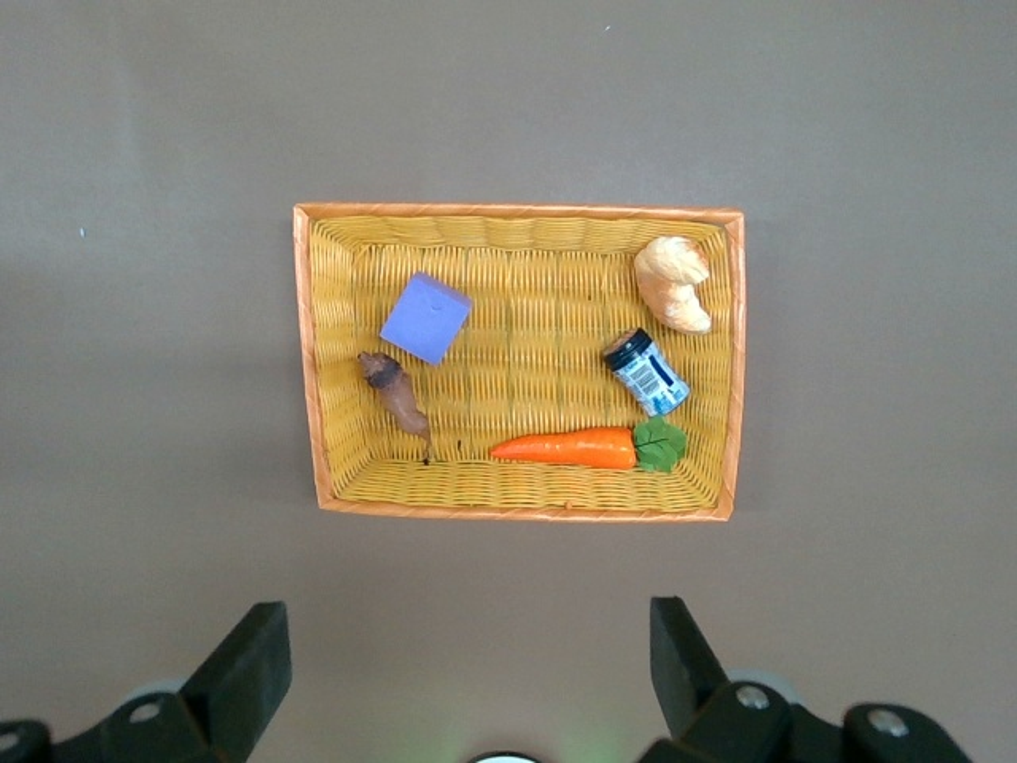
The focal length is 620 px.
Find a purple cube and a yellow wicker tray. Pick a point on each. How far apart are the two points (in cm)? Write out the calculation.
Purple cube: pixel (425, 321), depth ≈ 54.8 cm
Yellow wicker tray: pixel (545, 271), depth ≈ 59.7 cm
Difference in the image plane ≈ 12.3 cm
Depth difference = 59.7 − 54.8 = 4.9 cm
Distance = √(difference in the image plane² + depth difference²) = √(12.3² + 4.9²) = 13.2 cm
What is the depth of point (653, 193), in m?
0.585
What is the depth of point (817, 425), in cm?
62.1
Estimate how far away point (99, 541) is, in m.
0.661
